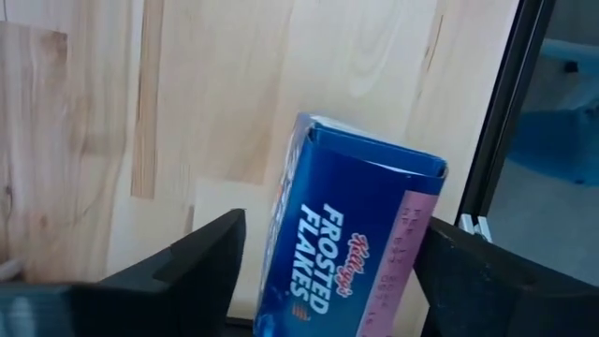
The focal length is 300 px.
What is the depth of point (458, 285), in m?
0.076
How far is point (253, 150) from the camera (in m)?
0.203
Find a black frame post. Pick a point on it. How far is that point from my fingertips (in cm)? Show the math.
Where the fingertips would meet: at (329, 224), depth ≈ 11.0 cm
Black frame post: at (504, 122), depth ≈ 20.6 cm
Forward = object depth − fingertip depth = 20.6 − 11.0 = 9.6 cm
Right of the fingertips ≈ 13.0 cm
Down from the fingertips ≈ -5.3 cm
Straight-line distance = √(forward² + right² + down²) = √(9.6² + 13.0² + (-5.3)²) = 17.0 cm
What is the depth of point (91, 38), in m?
0.185
